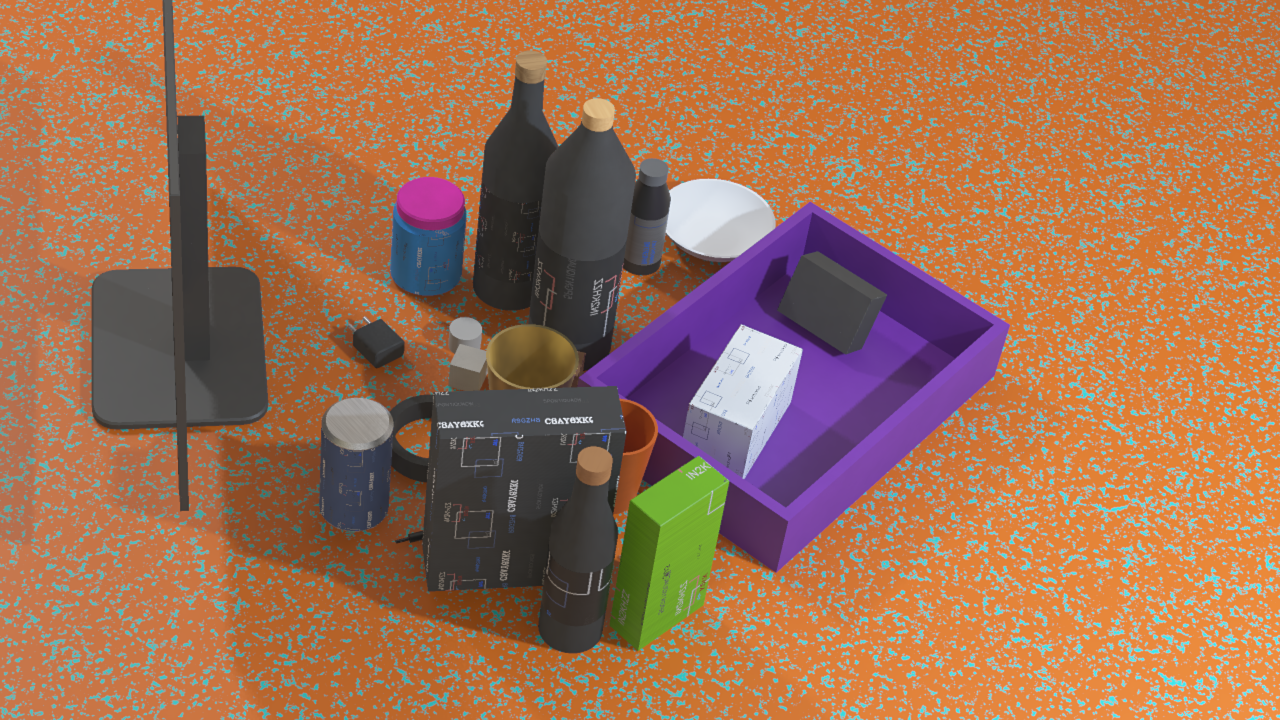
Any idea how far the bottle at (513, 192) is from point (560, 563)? 1.5 feet
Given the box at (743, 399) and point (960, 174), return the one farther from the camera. point (960, 174)
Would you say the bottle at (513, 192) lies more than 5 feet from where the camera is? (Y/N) Y
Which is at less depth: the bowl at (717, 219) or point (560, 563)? point (560, 563)
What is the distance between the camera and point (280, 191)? 8.5 feet
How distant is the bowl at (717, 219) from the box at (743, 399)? 1.2 feet
